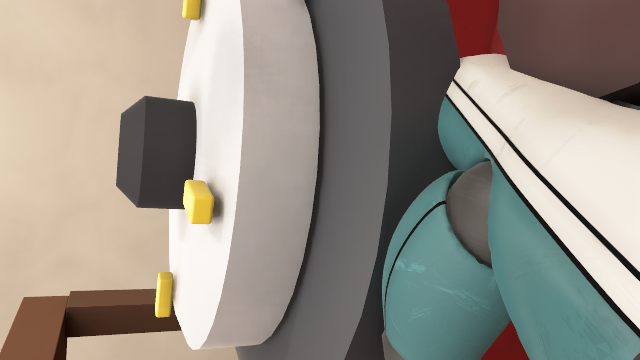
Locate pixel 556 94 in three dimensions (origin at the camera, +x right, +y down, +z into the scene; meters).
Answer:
(0.046, -0.017, 0.090)

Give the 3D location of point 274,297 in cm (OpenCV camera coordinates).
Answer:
(-1.4, 3.6, 14.1)

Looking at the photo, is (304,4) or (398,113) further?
(304,4)

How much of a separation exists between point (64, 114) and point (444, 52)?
1.708 m

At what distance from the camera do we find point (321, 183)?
0.132 metres

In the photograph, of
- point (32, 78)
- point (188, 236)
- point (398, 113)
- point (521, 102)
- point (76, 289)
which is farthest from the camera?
point (76, 289)

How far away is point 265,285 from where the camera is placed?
0.448ft

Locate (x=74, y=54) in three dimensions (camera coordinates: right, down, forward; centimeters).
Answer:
(-81.1, -41.4, 152.9)

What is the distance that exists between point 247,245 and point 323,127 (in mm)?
40

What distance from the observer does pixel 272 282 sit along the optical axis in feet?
0.449

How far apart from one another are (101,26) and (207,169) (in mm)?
1635

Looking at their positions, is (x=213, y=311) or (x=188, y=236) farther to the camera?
(x=188, y=236)

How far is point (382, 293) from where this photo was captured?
11.0 centimetres

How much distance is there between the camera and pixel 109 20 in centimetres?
154.1

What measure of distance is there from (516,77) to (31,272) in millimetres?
1921

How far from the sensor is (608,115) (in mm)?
74

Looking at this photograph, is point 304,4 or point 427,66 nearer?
point 427,66

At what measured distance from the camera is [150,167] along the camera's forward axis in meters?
0.164

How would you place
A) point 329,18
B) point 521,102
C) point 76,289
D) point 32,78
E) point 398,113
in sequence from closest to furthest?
point 521,102
point 398,113
point 329,18
point 32,78
point 76,289

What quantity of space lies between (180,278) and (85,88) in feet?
5.264

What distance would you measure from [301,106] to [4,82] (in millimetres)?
1705

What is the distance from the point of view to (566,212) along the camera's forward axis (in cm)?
6.5

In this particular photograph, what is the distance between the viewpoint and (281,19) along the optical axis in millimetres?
138
